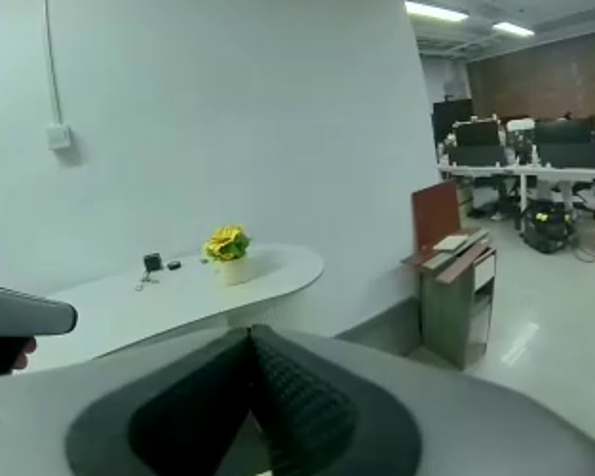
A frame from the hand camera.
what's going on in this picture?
a gripper is in front of a white table with a potted plant and a few small dark items on it, with an office area off to the right.

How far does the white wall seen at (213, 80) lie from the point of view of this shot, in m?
1.03

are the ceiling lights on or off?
they're on

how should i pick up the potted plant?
grip it gently around the white pot and keep it upright, so you don't crush the flowers.

